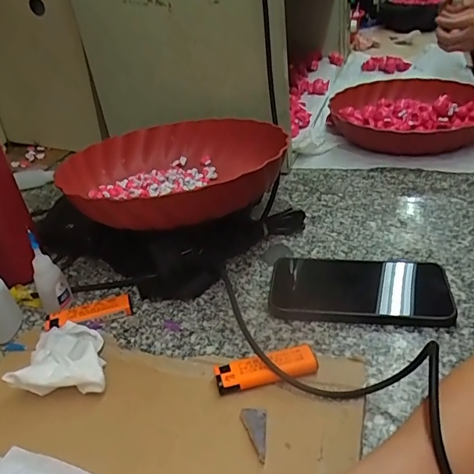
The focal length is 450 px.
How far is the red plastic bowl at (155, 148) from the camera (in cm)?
51.5
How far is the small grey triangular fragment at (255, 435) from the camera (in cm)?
31.8
